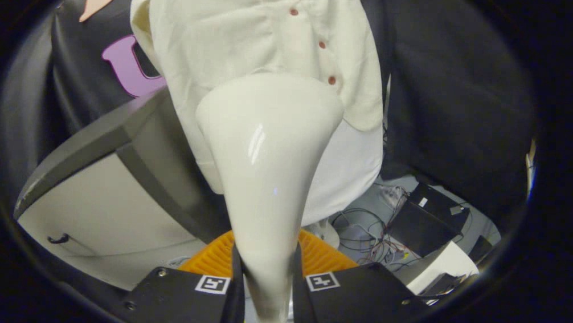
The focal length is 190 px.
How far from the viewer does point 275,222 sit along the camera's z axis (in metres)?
0.099

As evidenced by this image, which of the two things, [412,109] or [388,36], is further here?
[412,109]

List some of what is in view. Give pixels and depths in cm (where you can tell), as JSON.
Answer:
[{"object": "garment steamer", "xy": [266, 168]}, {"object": "cream shirt", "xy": [253, 25], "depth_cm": 19.3}, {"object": "white box", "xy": [441, 268]}, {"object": "black box", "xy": [432, 214]}]

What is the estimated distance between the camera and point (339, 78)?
0.296m

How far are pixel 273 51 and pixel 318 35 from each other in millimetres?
96

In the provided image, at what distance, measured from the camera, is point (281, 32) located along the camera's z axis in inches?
8.34

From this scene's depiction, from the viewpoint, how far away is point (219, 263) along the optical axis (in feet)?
0.292

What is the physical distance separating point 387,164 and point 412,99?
551 mm

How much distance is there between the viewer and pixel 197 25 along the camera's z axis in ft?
0.543

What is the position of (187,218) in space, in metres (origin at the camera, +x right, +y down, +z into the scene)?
(-0.127, 0.088, 0.209)

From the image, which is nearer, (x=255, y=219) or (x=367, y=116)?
(x=255, y=219)

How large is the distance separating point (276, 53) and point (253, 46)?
36mm

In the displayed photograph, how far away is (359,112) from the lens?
0.366m

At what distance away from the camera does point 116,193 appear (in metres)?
0.142

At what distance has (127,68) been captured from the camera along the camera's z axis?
1.177ft

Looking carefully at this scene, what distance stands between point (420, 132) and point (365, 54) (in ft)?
2.837

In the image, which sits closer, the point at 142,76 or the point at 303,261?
the point at 303,261

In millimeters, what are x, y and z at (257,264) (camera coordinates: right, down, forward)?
(-16, 74, 99)
